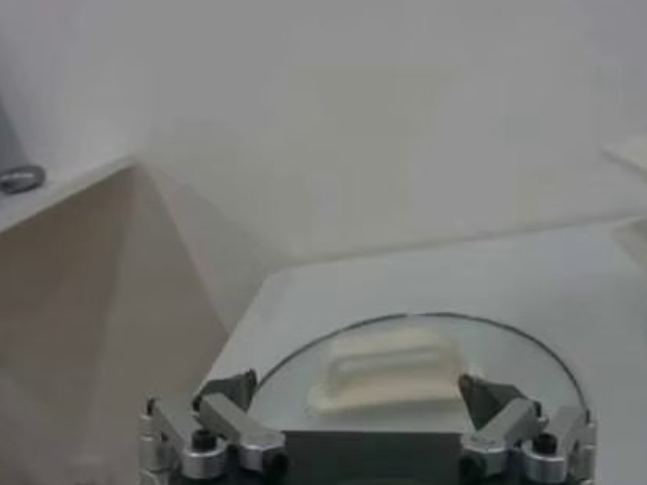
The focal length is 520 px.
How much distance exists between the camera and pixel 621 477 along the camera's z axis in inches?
12.32

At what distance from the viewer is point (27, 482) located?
1047mm

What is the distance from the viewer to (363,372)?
1.290 feet

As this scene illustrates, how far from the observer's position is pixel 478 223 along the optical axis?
0.685 meters

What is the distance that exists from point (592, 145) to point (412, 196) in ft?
0.755

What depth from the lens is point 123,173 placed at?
0.768 meters

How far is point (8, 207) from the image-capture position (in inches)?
22.21

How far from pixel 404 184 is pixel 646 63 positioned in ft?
1.023

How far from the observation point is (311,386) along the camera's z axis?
1.542 ft

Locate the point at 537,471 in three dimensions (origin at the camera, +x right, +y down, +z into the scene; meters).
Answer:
(0.058, 0.062, 0.135)

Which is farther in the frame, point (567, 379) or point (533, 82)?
point (533, 82)

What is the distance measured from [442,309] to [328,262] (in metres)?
0.227

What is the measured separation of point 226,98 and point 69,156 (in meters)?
0.267

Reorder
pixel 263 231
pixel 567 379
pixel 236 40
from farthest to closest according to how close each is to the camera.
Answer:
pixel 263 231 → pixel 236 40 → pixel 567 379

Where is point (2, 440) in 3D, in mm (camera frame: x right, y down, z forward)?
(-630, 388, 1014)

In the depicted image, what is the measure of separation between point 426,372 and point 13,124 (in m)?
0.721

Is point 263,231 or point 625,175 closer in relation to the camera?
point 625,175

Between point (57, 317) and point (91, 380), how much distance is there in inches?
5.05

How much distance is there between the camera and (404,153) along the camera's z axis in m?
0.675

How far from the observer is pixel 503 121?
638 mm

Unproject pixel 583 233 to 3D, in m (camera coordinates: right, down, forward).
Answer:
(0.321, -0.012, 0.625)

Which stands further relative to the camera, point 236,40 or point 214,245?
point 214,245

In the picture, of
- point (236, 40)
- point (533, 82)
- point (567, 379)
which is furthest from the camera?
point (236, 40)
